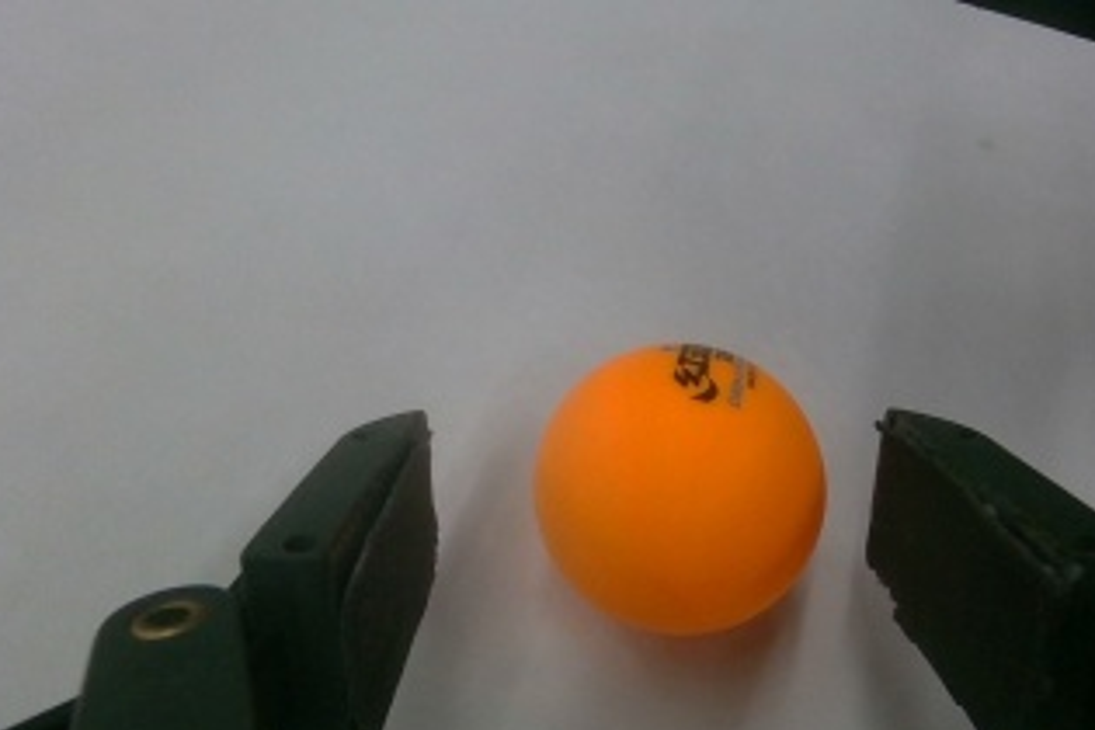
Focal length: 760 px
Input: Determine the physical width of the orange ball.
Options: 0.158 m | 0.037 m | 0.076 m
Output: 0.037 m
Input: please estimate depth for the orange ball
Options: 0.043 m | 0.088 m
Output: 0.088 m
